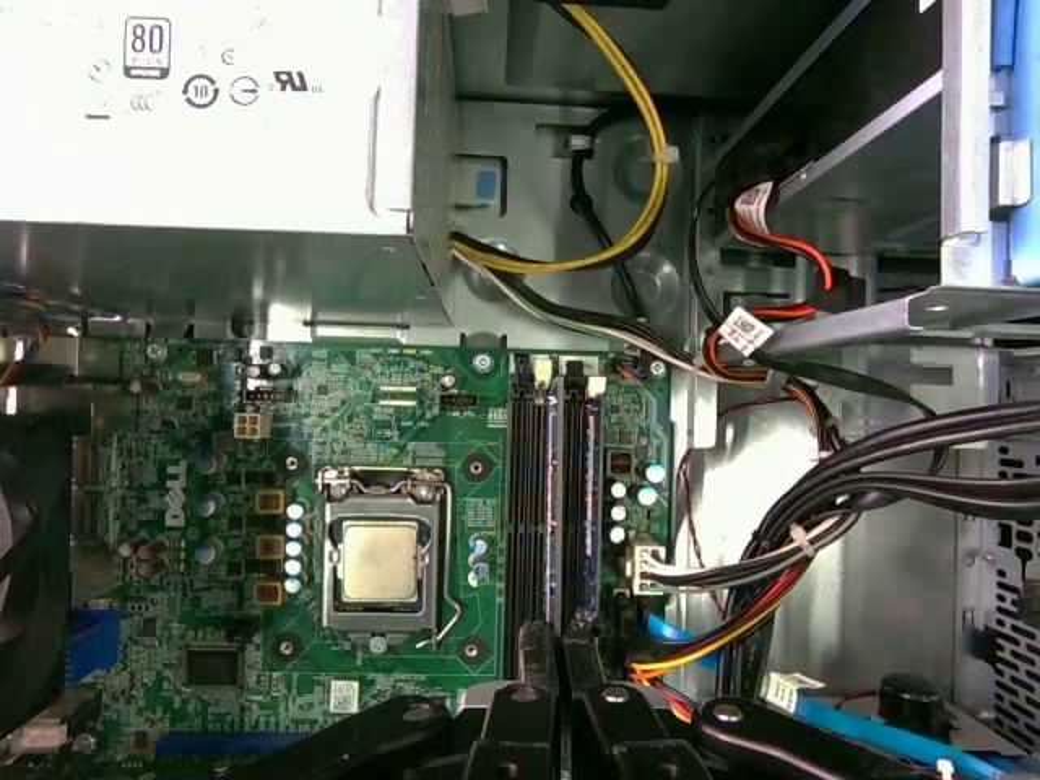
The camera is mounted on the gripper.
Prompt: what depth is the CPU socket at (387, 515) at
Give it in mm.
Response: 259mm

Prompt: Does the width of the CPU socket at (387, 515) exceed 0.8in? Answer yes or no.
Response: yes

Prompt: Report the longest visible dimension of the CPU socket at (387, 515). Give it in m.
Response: 0.066m

